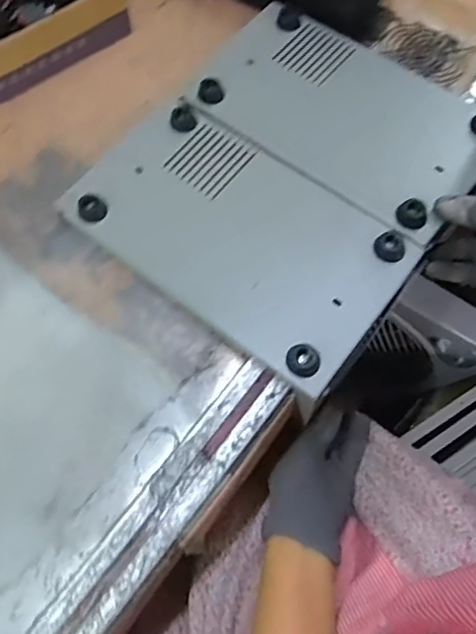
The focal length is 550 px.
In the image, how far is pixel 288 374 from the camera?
1.329 feet

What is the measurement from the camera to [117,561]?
0.379 metres

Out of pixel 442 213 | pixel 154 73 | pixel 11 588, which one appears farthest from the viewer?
pixel 154 73

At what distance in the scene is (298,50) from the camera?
51.8 centimetres

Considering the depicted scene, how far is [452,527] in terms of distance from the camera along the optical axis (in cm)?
44.1

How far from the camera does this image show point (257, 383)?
0.419m

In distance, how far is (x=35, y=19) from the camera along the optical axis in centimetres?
49.5

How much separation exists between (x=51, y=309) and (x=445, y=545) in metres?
0.365

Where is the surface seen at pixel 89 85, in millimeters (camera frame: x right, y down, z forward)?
(-142, -221, 514)

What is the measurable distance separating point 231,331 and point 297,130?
19.6 cm

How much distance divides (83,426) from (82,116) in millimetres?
291

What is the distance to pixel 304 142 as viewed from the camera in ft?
1.572

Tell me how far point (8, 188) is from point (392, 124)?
1.146 feet

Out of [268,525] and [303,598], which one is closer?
[303,598]

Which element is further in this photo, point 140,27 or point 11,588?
point 140,27

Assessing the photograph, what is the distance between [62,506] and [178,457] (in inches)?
3.47

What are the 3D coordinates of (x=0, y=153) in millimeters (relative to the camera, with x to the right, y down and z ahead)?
(-220, -152, 501)

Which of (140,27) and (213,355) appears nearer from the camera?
(213,355)

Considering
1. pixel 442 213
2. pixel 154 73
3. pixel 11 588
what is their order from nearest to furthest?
pixel 11 588 < pixel 442 213 < pixel 154 73

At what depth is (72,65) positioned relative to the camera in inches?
20.62

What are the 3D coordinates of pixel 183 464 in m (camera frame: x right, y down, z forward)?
(-0.040, 0.106, 0.399)

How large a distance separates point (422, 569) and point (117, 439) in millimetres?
251

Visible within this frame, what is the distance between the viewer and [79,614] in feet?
1.206
